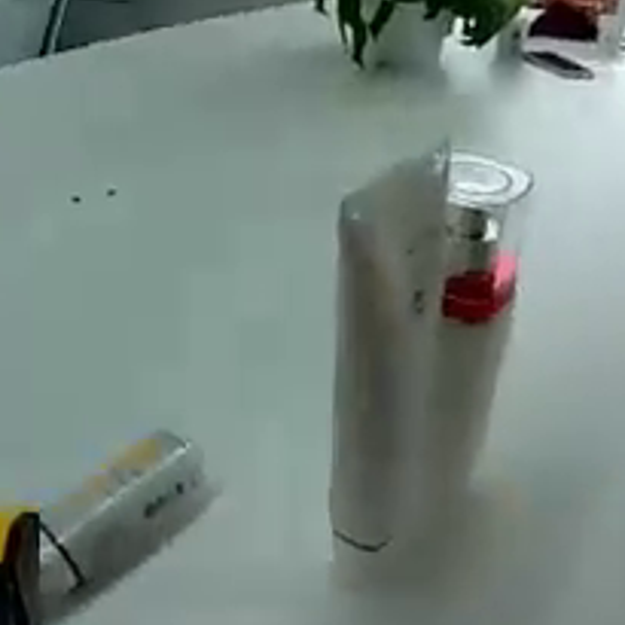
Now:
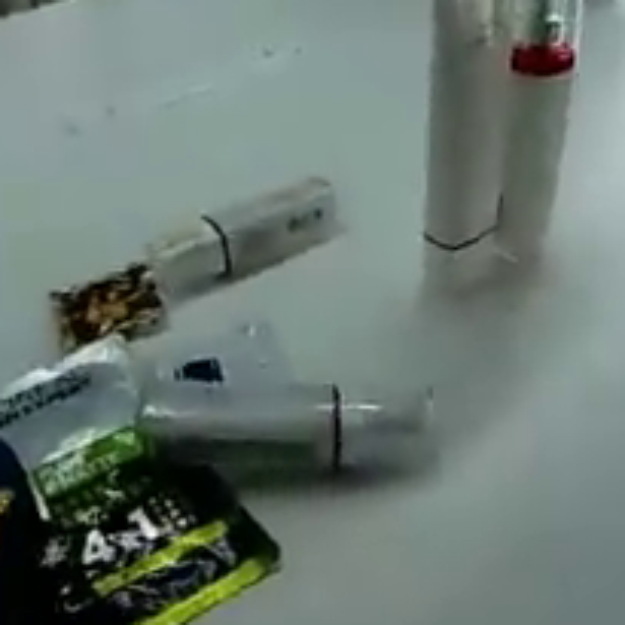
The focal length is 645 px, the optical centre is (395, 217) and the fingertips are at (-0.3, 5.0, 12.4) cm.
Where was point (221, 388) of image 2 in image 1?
out of view
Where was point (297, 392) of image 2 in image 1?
out of view
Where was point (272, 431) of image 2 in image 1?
out of view
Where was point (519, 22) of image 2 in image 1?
[450, 249]
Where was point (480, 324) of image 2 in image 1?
[411, 624]
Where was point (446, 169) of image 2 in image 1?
[362, 460]
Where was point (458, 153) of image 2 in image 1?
[380, 445]
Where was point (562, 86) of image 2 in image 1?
[500, 323]
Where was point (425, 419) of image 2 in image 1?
out of view
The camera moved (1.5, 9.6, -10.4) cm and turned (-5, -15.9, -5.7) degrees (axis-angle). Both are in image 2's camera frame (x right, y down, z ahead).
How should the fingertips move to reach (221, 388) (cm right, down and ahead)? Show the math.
Same point in image 1: out of view, so can't triangulate
Estimated depth ≈ 25.6 cm
Right of the camera ≈ -7.3 cm
Down from the camera ≈ 7.2 cm
From the fingertips = (right, down, depth) - fingertips = (-7.3, 7.2, 25.6) - (-0.3, 5.0, 12.4) = (-7.0, 2.2, 13.2) cm
Would the fingertips close on that exact spot? no
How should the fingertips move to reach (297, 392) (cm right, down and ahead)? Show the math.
Same point in image 1: out of view, so can't triangulate
Estimated depth ≈ 25.7 cm
Right of the camera ≈ -4.1 cm
Down from the camera ≈ 7.2 cm
From the fingertips = (right, down, depth) - fingertips = (-4.1, 7.2, 25.7) - (-0.3, 5.0, 12.4) = (-3.8, 2.2, 13.3) cm
Would the fingertips close on that exact spot? no
